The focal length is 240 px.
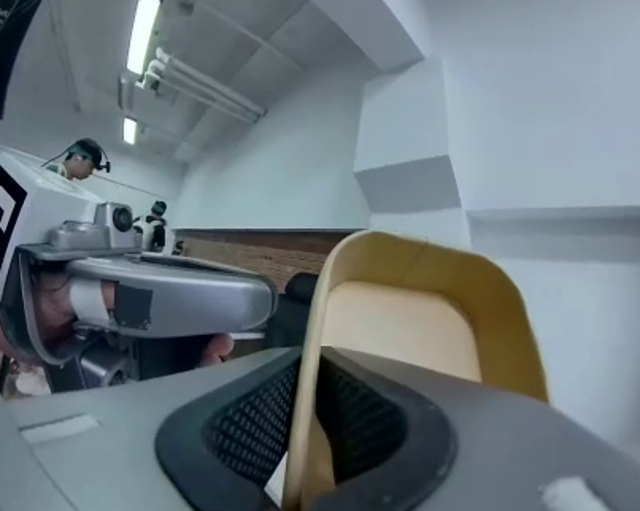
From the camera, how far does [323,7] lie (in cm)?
62.9

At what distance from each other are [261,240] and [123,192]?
4.125m

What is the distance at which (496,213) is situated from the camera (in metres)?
0.764

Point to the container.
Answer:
[426,322]

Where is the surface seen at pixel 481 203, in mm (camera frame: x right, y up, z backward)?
(585, 174, -755)

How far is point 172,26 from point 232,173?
5.803 ft

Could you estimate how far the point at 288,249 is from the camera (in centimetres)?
181.2

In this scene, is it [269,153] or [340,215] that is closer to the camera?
[340,215]

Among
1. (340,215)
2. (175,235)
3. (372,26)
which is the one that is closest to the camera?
(372,26)

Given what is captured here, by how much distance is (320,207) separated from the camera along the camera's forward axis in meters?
1.431

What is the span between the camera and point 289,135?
1.850 metres

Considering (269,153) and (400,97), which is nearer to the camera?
(400,97)

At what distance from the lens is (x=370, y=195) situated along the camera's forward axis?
1.013m

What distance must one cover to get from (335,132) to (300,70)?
1.206 m

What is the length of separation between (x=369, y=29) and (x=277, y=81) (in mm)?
1910

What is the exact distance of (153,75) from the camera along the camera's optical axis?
1.705 meters

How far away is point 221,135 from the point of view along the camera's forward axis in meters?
3.376

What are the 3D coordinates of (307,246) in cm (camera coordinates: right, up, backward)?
(-8.8, 6.1, -165.7)
